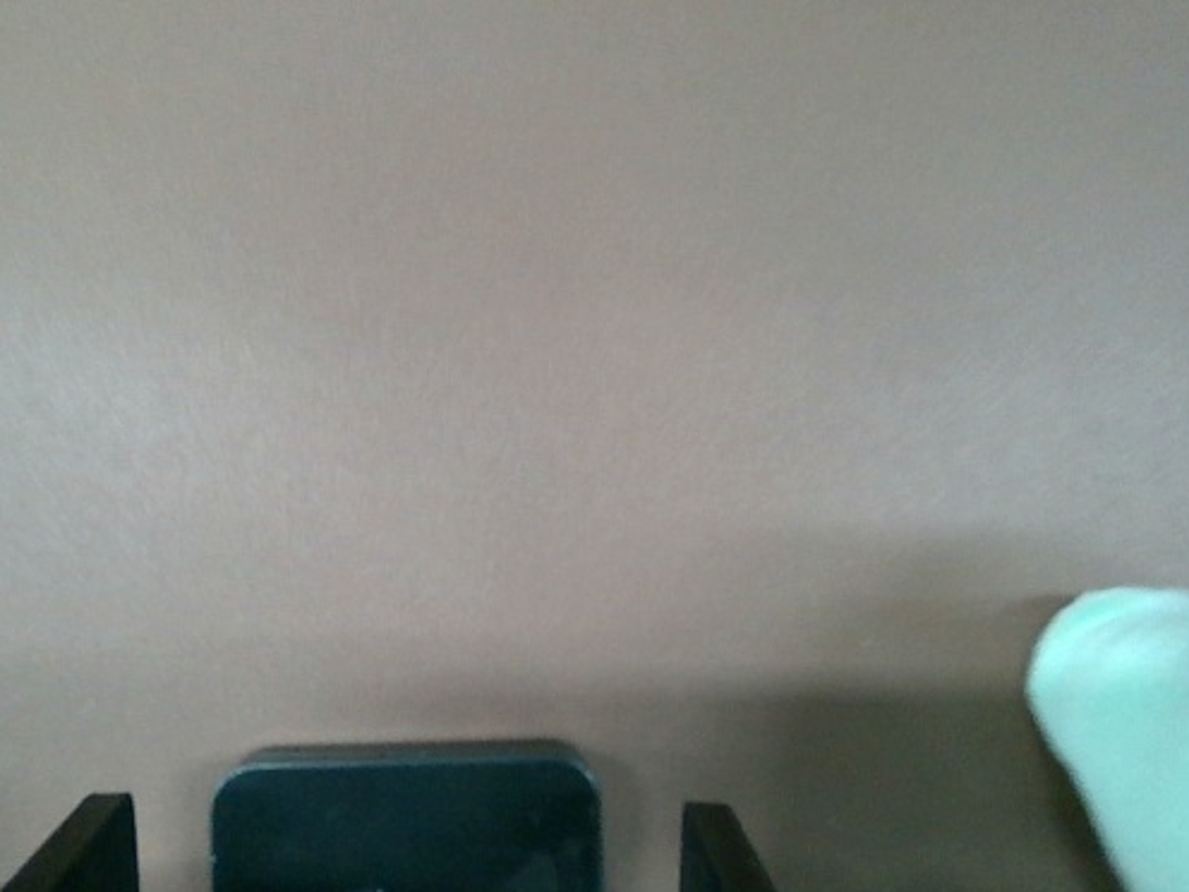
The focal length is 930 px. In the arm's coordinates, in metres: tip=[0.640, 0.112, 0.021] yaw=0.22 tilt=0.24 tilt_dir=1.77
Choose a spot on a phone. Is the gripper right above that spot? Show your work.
Phone: at (406, 866)
Where the gripper would land: (421, 803)
Error right in the image ~ -0.004 m
Error up in the image ~ -0.012 m
Image right, in the arm's axes = (cos(yaw), sin(yaw)) = (cos(0.22), sin(0.22)) = (0.976, 0.218)
Image up, in the arm's axes = (-sin(yaw), cos(yaw)) = (-0.218, 0.976)
Move = error right * image right + error up * image up = -0.004 * (0.976, 0.218) + (-0.012) * (-0.218, 0.976) = (-0.001, -0.013) m
Target = tip + move = (0.640, 0.112) + (-0.001, -0.013) = (0.639, 0.099) m
Distance to move = sqrt((-0.001)**2 + (-0.013)**2) = 0.013 m
Lined up (within 0.02 m)? 0.013 < 0.02, so yes
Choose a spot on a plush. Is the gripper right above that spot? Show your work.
Plush: at (1144, 744)
Where the gripper would land: (421, 803)
Error right in the image ~ 0.122 m
Error up in the image ~ 0.014 m
Image right, in the arm's axes = (cos(yaw), sin(yaw)) = (cos(0.22), sin(0.22)) = (0.976, 0.218)
Image up, in the arm's axes = (-sin(yaw), cos(yaw)) = (-0.218, 0.976)
Move = error right * image right + error up * image up = 0.122 * (0.976, 0.218) + 0.014 * (-0.218, 0.976) = (0.116, 0.040) m
Target = tip + move = (0.640, 0.112) + (0.116, 0.040) = (0.756, 0.152) m
Distance to move = sqrt(0.116**2 + 0.040**2) = 0.123 m
Lined up (within 0.02 m)? 0.123 >= 0.02, so no
